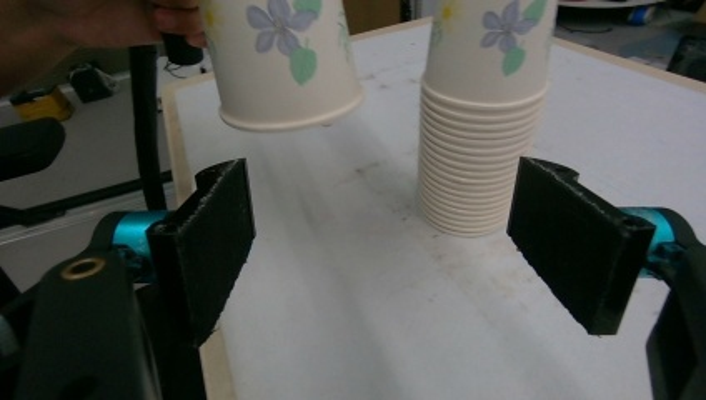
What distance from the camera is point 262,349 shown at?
0.21m

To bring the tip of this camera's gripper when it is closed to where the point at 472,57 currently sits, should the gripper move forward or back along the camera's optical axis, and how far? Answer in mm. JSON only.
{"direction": "forward", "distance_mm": 68}

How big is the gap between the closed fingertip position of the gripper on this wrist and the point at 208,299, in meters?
0.05

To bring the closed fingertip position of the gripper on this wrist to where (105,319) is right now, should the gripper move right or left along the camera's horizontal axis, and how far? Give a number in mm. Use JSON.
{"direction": "left", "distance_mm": 46}

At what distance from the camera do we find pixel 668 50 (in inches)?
75.54

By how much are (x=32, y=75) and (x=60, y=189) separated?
57.85 inches

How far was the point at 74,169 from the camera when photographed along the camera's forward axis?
1511mm

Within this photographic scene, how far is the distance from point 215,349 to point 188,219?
0.16m

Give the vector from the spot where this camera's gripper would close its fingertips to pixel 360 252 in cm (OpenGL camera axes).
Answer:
(-0.3, -3.0, -14.0)

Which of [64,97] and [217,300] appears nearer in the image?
[217,300]

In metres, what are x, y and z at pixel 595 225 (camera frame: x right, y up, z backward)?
(0.051, -0.006, -0.076)

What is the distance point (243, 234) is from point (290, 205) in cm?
19.2

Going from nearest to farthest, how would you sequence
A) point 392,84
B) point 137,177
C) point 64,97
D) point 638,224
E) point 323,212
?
1. point 638,224
2. point 323,212
3. point 392,84
4. point 137,177
5. point 64,97

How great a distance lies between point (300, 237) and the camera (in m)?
0.27

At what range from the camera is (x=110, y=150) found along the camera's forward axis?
1599 millimetres

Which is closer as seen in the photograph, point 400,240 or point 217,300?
point 217,300

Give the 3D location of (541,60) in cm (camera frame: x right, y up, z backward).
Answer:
(9.7, 7.1, -18.5)

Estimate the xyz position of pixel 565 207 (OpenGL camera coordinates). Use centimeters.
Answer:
(5.0, -0.2, -8.5)

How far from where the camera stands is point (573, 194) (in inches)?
3.26

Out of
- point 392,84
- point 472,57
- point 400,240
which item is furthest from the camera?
point 392,84

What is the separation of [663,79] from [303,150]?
0.41 m

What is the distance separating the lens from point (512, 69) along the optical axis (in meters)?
0.18

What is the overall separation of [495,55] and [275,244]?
0.610ft

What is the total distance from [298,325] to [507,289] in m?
0.13

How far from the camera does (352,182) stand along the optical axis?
312 millimetres

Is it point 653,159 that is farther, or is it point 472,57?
point 653,159

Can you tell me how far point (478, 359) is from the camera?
19.1cm
